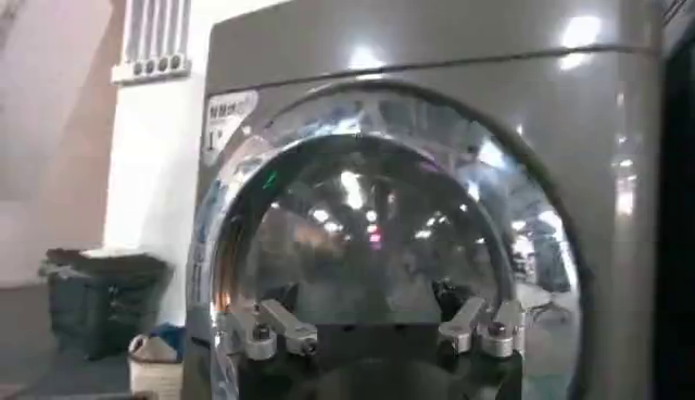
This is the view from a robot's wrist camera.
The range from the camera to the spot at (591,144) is 39.6 cm.
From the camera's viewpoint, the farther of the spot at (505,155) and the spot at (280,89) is the spot at (280,89).
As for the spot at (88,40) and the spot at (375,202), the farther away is the spot at (88,40).
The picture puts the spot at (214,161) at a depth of 62.0 cm.
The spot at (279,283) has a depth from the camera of 56.2 cm.
